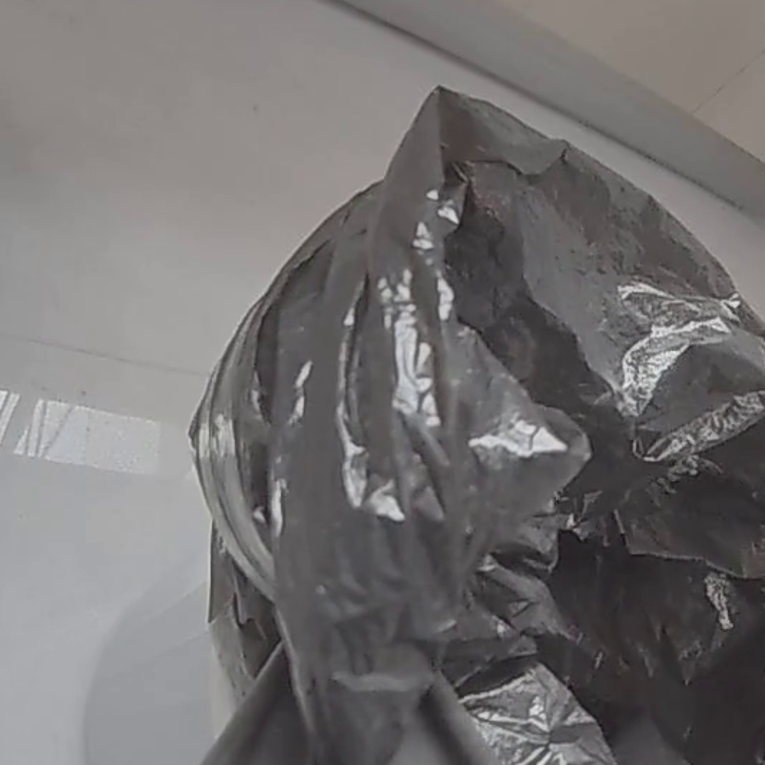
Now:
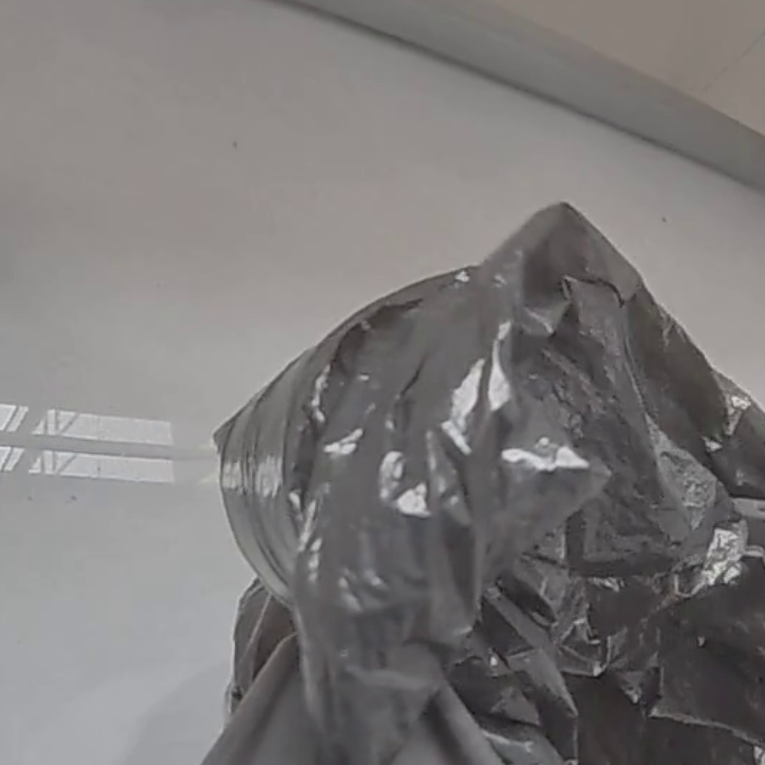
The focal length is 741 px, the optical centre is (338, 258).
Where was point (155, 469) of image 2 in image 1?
[159, 386]
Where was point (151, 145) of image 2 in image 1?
[178, 98]
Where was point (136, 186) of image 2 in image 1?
[163, 132]
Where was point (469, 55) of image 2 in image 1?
[478, 56]
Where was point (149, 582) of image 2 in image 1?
[147, 476]
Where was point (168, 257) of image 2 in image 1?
[187, 196]
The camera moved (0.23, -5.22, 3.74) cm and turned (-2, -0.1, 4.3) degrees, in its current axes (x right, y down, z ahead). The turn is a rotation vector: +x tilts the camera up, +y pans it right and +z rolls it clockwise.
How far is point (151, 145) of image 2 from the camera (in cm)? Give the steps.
In image 1: (178, 98)
Lens distortion: small
With the camera's turn undone = (178, 98) rotated by (2, 0.1, -4.3) degrees = (165, 83)
Disparity in y = 83 - 145 = -62 px
Pixels from centre = 83 - 258 = -175 px
Depth = (focal length · move down - pixels from centre · move ahead) / disparity = (741 · (-5.22) - (-175) · 3.74) / (-62) = (-3868.02 - (-654.5)) / (-62) = -3213.52 / (-62) = 51.8 cm
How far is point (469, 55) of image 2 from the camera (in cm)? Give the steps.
In image 1: (478, 56)
Lens distortion: small
With the camera's turn undone = (478, 56) rotated by (2, 0.1, -4.3) degrees = (464, 18)
Disparity in y = 18 - 55 = -37 px
Pixels from centre = 18 - 258 = -240 px
Depth = (focal length · move down - pixels from centre · move ahead) / disparity = (741 · (-5.22) - (-240) · 3.74) / (-37) = (-3868.02 - (-897.6)) / (-37) = -2970.42 / (-37) = 80.3 cm
